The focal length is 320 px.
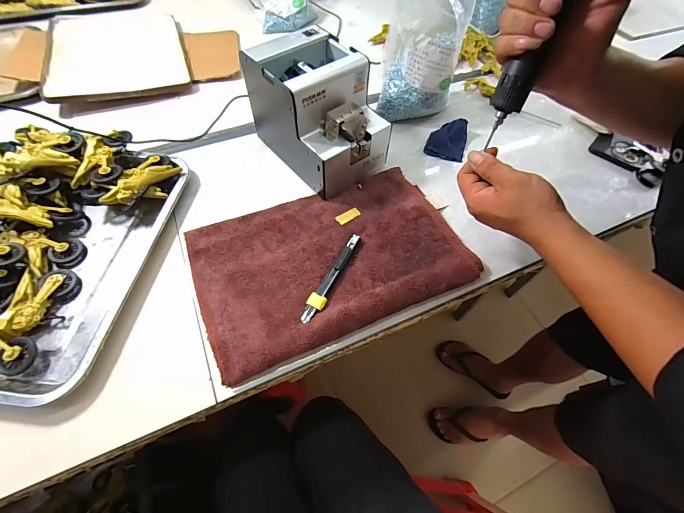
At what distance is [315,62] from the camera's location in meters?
0.470

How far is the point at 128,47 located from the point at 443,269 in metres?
0.758

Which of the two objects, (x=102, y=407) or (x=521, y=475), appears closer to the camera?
(x=102, y=407)

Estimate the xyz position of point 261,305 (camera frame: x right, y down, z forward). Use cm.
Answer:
(-9.4, 5.7, 38.2)

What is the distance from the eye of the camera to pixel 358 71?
1.395 feet

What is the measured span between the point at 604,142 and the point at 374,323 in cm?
52.3

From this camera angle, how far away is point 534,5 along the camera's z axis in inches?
11.52

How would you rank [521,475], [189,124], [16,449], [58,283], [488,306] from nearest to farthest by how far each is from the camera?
[16,449] < [58,283] < [189,124] < [521,475] < [488,306]

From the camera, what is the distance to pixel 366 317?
37.6cm

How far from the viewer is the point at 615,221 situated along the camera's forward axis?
478 mm

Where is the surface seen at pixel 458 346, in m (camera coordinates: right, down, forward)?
(0.395, 0.305, 1.099)

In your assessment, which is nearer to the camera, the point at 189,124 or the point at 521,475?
the point at 189,124

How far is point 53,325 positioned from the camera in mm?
373

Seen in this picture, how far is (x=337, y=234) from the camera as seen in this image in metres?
0.443

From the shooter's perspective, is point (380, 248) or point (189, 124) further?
point (189, 124)

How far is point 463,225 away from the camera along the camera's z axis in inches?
18.55

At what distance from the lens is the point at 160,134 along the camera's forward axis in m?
0.618

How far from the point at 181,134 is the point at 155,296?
0.374 metres

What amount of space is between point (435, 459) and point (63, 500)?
0.894 meters

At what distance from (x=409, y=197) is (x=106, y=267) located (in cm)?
42.1

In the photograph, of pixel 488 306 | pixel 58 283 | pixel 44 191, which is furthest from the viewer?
pixel 488 306

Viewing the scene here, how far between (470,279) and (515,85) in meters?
0.221

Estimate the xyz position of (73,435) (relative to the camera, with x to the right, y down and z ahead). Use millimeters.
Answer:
(-265, 177, 324)
